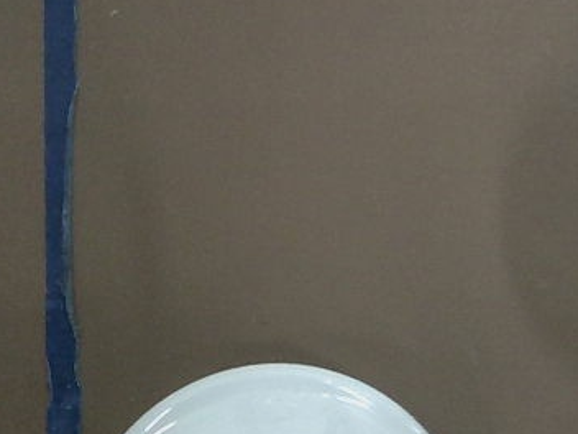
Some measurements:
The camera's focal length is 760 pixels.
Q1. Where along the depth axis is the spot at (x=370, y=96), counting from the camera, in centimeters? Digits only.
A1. 23.1

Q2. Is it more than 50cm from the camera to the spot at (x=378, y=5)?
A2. No

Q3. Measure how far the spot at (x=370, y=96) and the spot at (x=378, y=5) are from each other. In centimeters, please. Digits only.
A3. 2.8

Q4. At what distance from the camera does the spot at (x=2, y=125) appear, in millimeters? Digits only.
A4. 224

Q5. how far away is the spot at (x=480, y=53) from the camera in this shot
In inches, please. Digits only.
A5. 9.2

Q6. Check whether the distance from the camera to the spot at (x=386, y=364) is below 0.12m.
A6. No

